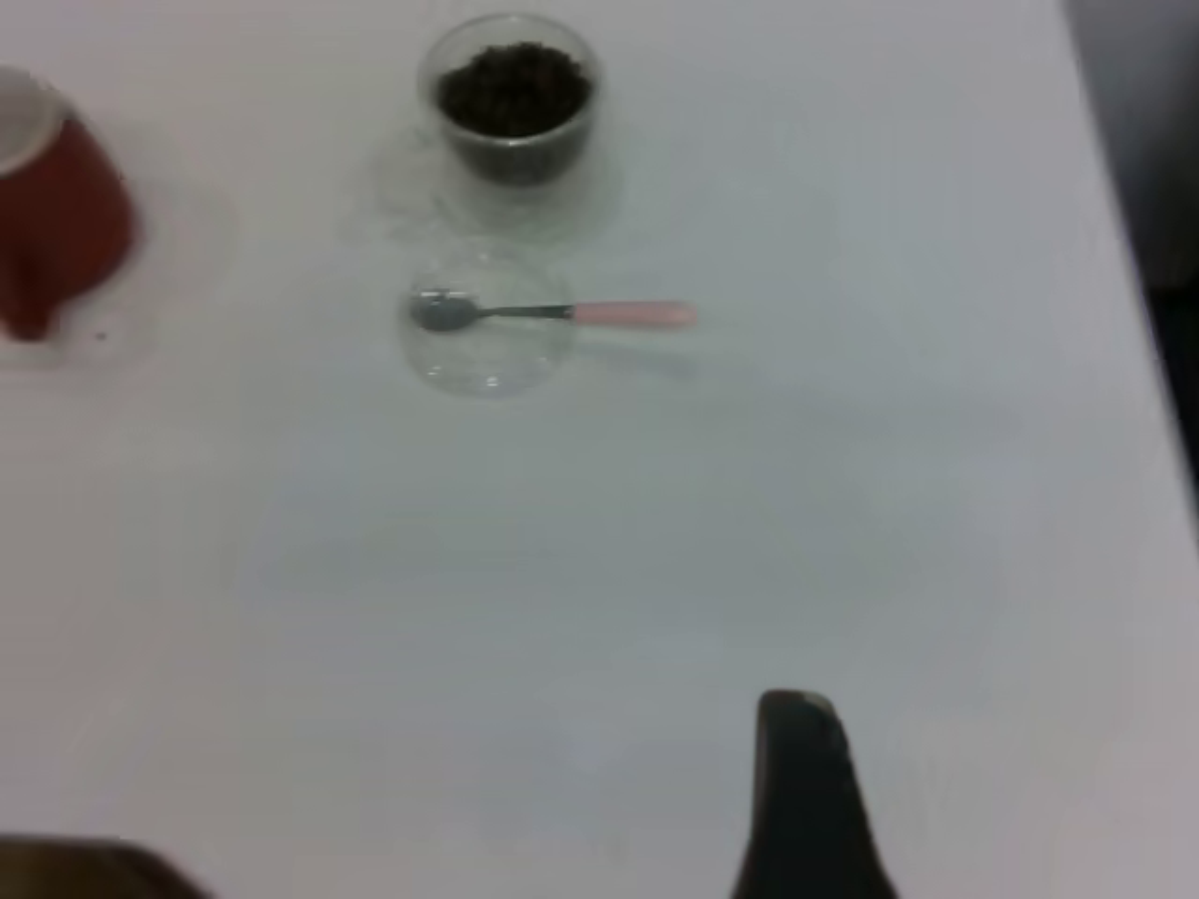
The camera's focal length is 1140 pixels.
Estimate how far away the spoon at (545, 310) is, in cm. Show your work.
Real size ~ 14.0 cm
Endpoints: (411, 310), (694, 310)
Size in pixels = 694 - 411 = 283 px
Distance from the camera = focal length * real size / size in pixels = 1140 * 14.0 / 283 = 56.4 cm
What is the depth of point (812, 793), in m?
0.10
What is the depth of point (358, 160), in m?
0.62
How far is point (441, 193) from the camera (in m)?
0.60
